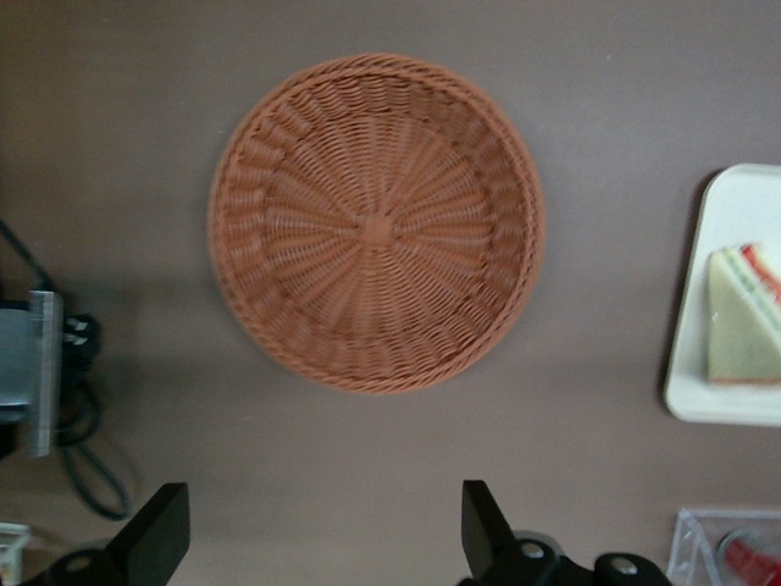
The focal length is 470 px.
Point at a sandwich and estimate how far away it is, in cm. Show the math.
Pixel: (743, 314)
Endpoints: (743, 244), (743, 382)
Apparent size = 382 - 244 = 138 px
True size: about 14.5 cm
Depth = focal length * true size / apparent size = 470 * 14.5 / 138 = 49.4 cm
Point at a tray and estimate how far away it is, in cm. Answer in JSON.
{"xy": [724, 403], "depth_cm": 51.0}
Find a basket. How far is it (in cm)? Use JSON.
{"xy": [375, 224], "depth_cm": 45.1}
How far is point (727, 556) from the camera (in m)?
0.538
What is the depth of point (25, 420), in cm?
44.9
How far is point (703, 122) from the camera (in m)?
0.455
